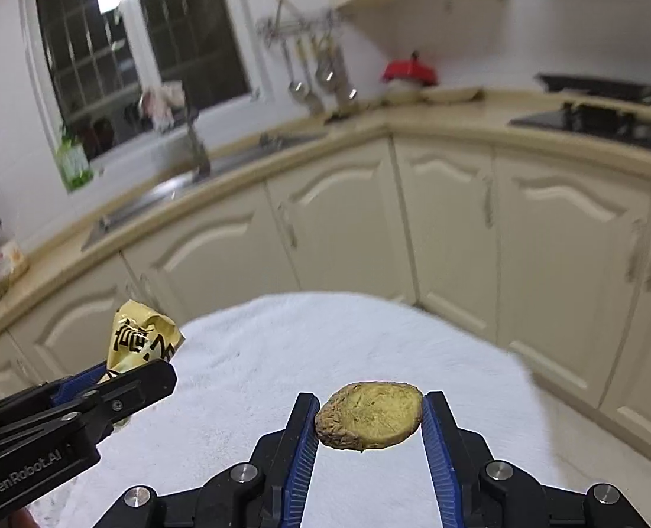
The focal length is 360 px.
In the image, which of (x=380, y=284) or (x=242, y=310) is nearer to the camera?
(x=242, y=310)

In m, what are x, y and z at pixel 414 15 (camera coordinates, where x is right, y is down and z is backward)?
(0.363, -1.161, -1.359)

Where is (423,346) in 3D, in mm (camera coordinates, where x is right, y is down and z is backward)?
(93, 78, -334)

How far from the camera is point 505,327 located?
1001 millimetres

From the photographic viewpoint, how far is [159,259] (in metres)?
0.874

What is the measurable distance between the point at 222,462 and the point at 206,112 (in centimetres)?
141.9

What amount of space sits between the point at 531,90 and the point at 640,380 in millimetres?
1057

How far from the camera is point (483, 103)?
111.3 cm

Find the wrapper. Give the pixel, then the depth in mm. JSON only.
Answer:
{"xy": [142, 344], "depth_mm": 175}

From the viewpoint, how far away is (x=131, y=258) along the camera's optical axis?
83.5 cm

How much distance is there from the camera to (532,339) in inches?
35.75

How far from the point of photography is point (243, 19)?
1.296 m

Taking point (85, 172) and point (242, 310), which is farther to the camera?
point (85, 172)

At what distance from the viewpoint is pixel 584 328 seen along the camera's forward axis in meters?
0.718

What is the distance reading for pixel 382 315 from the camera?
0.392m

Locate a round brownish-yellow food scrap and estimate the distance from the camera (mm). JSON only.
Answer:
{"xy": [370, 416], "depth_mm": 104}

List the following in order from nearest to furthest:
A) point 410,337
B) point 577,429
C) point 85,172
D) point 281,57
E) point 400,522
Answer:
point 400,522 → point 410,337 → point 577,429 → point 85,172 → point 281,57

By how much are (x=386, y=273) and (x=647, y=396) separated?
91.7 centimetres

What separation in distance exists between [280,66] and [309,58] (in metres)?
0.135
